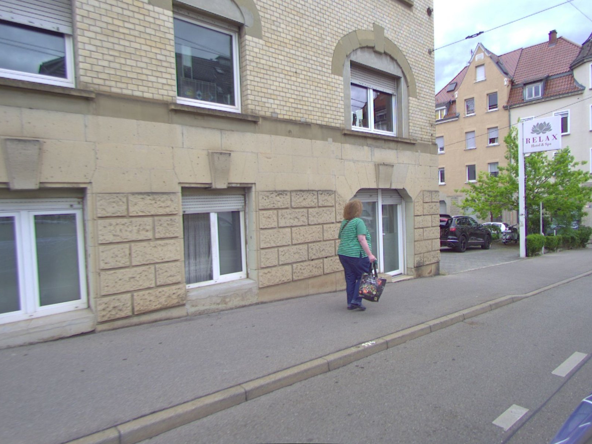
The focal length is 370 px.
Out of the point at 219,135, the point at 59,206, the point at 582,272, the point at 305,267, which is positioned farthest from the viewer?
the point at 582,272

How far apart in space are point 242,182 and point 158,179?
1302mm

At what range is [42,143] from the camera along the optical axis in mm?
4067

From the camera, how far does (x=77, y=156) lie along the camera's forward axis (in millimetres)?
4397

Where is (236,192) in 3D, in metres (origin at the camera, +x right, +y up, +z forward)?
(-0.98, 0.47, 6.08)

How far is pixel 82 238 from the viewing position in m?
4.71

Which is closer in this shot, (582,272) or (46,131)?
(46,131)

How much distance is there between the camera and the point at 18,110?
13.1 ft

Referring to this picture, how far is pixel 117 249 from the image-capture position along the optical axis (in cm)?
464

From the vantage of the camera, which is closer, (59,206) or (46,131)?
(46,131)

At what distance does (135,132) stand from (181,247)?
1.61m

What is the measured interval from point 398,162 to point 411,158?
0.63 meters

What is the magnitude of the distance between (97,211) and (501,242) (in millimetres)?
22177

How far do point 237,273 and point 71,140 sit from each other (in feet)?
9.92

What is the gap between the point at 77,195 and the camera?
4625 millimetres

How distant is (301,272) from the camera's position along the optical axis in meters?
6.63

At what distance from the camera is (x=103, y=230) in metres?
4.56

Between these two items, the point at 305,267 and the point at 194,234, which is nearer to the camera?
the point at 194,234

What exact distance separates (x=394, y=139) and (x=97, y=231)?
6.37 meters

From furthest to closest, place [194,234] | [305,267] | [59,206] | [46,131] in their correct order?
[305,267] > [194,234] > [59,206] > [46,131]

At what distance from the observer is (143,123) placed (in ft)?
16.0

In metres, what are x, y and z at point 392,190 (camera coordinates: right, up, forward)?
(2.33, 0.73, 8.85)

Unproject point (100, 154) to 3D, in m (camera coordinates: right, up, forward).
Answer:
(-2.42, 0.81, 4.56)
